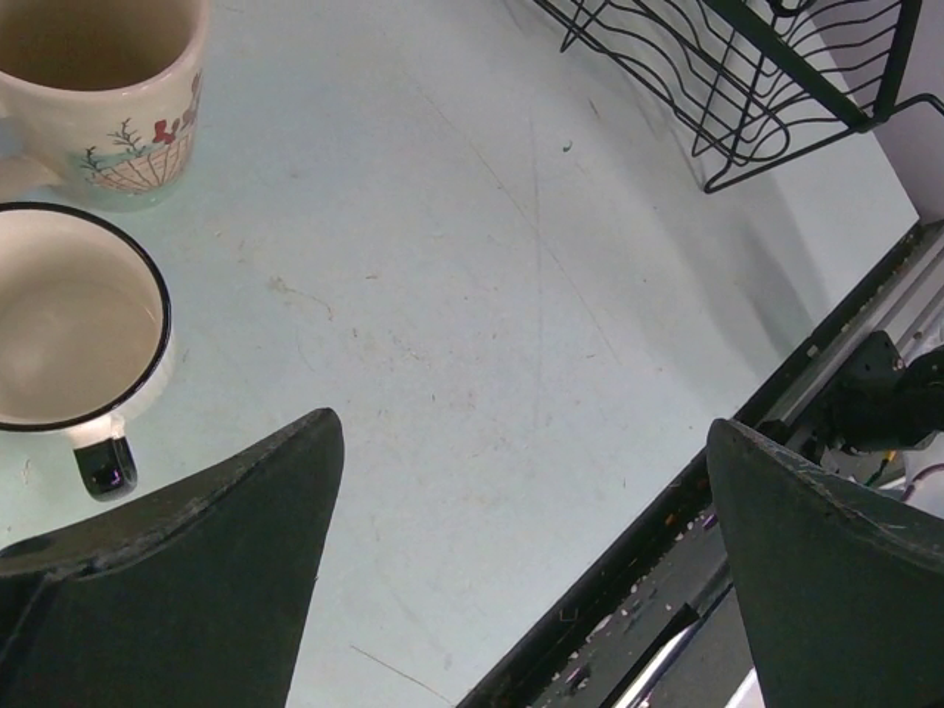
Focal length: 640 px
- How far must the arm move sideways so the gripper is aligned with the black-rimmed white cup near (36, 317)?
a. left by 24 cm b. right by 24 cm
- a. left by 24 cm
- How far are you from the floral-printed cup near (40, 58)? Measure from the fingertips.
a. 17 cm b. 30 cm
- b. 30 cm
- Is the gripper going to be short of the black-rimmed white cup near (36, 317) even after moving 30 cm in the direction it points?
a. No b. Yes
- a. No
